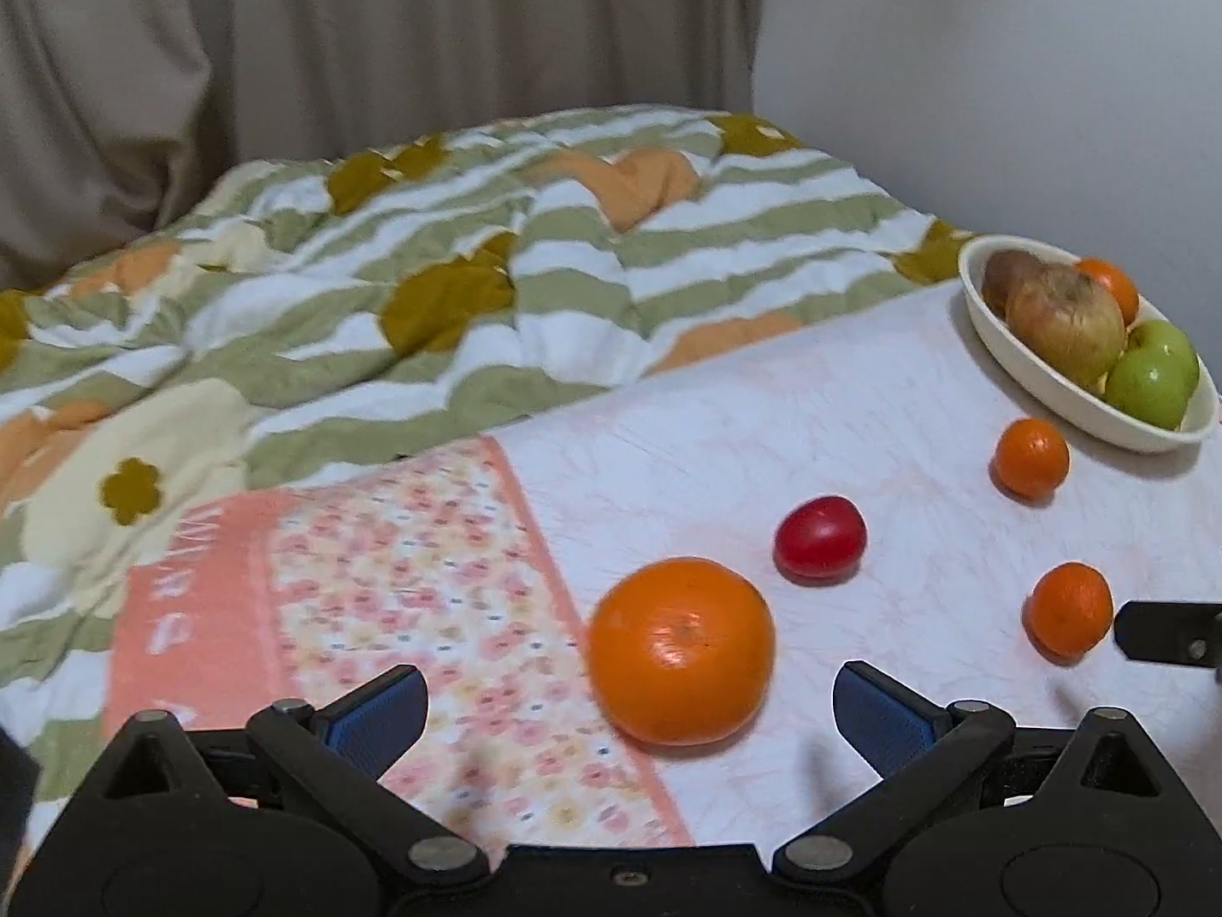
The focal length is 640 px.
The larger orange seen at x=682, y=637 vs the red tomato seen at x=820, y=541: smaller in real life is the red tomato.
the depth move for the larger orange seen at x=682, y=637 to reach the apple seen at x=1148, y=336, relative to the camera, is farther
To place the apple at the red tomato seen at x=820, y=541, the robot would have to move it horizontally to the left in the image.
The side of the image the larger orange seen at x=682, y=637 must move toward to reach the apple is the right.
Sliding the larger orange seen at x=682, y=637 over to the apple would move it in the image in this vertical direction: up.
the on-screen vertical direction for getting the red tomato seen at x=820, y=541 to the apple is up
